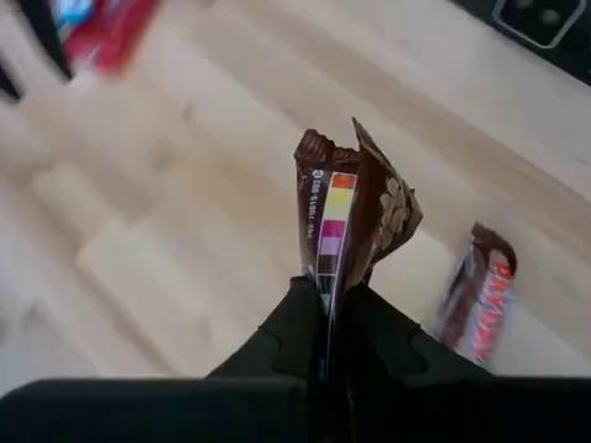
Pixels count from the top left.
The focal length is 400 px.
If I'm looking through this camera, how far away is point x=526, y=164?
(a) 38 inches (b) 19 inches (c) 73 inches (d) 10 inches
(d)
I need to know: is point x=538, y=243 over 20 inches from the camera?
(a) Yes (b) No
(b)
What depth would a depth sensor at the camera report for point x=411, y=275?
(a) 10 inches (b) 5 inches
(a)
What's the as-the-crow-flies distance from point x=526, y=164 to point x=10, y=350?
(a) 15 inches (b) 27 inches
(a)
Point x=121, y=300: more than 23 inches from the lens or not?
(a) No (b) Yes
(a)
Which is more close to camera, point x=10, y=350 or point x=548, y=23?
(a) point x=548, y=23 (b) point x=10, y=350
(a)
